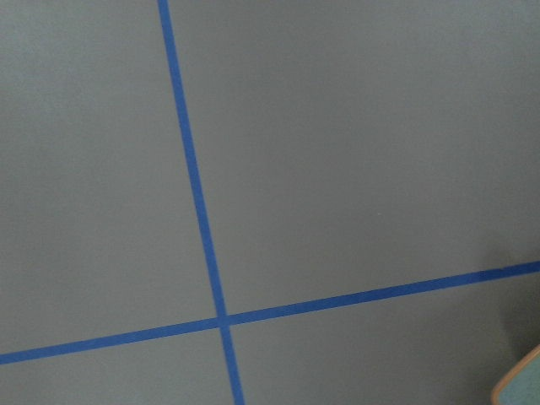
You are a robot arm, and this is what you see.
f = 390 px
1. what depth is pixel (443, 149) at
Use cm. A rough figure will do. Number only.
36
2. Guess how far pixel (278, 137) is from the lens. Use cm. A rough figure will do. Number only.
38
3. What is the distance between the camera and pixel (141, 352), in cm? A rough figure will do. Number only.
38
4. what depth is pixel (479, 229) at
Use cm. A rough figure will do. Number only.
36
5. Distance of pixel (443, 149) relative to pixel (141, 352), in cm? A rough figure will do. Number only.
35
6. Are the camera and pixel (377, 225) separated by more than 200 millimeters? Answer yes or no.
yes
